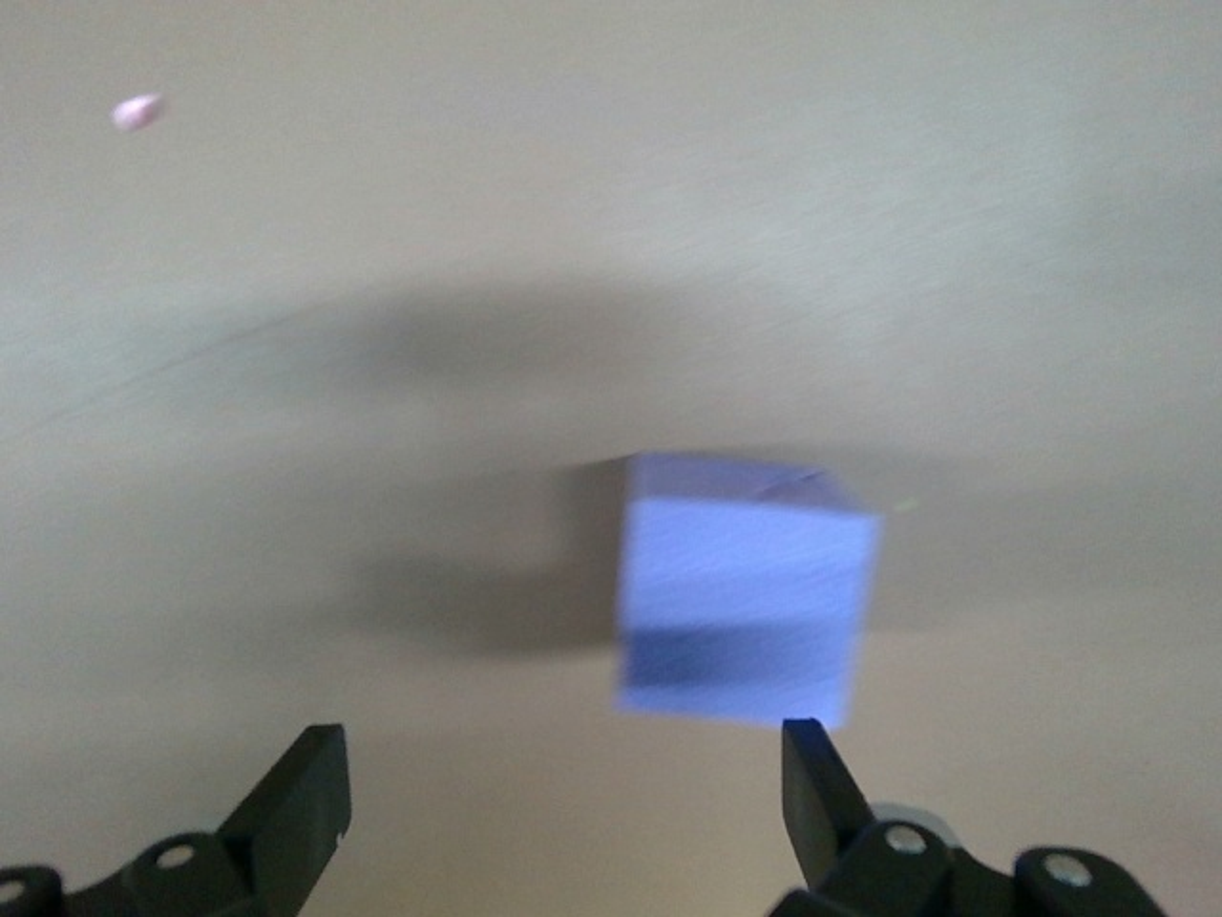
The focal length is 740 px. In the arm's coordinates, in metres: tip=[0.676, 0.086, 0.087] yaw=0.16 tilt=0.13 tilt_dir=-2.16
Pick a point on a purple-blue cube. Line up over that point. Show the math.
Purple-blue cube: at (749, 554)
Going straight down, the gripper lands at: (604, 581)
Gap right in the image ≈ 0.043 m
Gap up in the image ≈ 0.032 m
Image right, in the arm's axes = (cos(yaw), sin(yaw)) = (cos(0.16), sin(0.16)) = (0.987, 0.159)
Image up, in the arm's axes = (-sin(yaw), cos(yaw)) = (-0.159, 0.987)
Move = gap right × image right + gap up × image up = 0.043 × (0.987, 0.159) + 0.032 × (-0.159, 0.987) = (0.037, 0.038) m
Goal = tip + move = (0.676, 0.086) + (0.037, 0.038) = (0.713, 0.124) m
Distance to move = √(0.037² + 0.038²) = 0.053 m
Lined up to begin with (within 0.02 m)? 0.053 ≥ 0.02, so no
